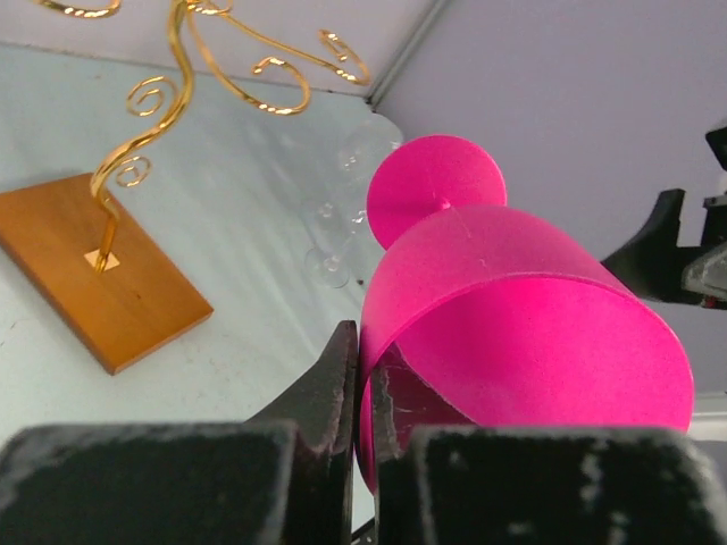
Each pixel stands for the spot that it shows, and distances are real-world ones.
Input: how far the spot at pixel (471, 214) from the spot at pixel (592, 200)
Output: Approximately 81.2cm.
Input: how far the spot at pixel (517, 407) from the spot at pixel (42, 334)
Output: Approximately 44.3cm.
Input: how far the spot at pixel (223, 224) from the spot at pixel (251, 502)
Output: Approximately 63.4cm.
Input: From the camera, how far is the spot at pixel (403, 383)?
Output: Approximately 9.4cm.
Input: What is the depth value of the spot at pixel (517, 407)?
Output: Approximately 15.4cm.
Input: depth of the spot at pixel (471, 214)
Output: Approximately 13.8cm.
